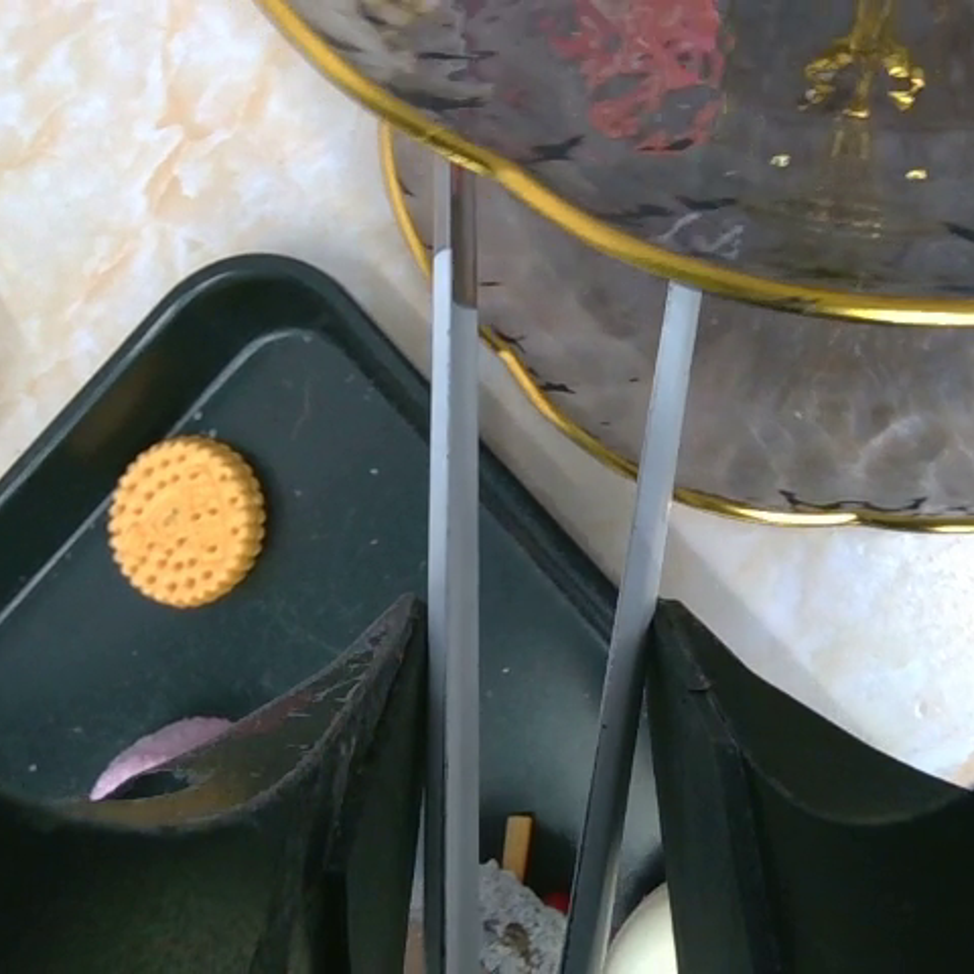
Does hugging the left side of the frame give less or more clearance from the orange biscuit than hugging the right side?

less

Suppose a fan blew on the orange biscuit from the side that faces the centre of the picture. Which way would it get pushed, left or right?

left

